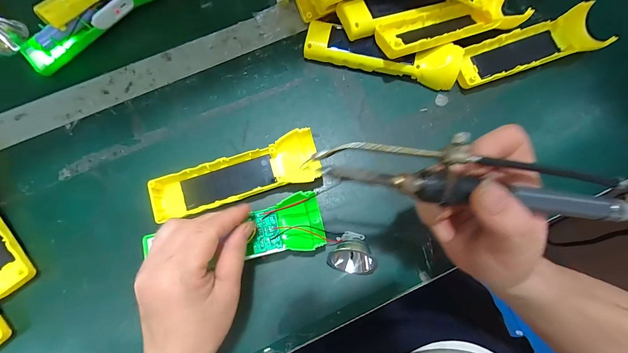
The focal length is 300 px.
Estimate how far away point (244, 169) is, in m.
0.28
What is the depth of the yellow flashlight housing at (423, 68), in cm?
32.2
